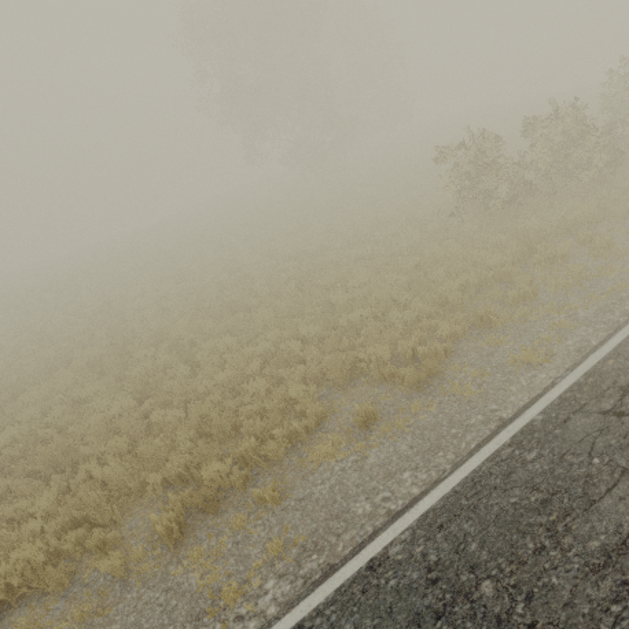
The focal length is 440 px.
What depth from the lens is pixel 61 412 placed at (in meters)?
10.9

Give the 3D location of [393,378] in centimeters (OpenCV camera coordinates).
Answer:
(148, 121, 804)

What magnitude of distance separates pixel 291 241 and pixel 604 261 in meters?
12.7

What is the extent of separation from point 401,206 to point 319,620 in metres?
17.3

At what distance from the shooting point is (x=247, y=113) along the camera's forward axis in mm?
30891

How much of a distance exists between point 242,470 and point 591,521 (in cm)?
463

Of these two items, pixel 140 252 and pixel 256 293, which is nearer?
pixel 256 293

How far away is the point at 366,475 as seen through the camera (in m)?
6.05

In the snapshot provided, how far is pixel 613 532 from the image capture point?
4.00 meters

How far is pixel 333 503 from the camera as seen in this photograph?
577 cm

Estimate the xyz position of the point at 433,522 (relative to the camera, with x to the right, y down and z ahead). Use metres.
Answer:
(1.37, 2.41, 4.81)

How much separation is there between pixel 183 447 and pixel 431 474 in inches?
182

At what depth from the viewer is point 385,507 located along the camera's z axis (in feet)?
17.7

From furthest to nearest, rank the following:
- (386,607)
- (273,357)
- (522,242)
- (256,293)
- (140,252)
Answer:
(140,252), (256,293), (522,242), (273,357), (386,607)

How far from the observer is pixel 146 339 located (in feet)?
46.6

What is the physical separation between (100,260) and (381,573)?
32.3 m

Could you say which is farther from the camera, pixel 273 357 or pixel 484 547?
pixel 273 357

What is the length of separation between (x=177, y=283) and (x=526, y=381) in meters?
17.0

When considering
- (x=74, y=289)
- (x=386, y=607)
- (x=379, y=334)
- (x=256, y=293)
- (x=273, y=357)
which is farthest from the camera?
(x=74, y=289)

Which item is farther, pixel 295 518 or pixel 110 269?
pixel 110 269
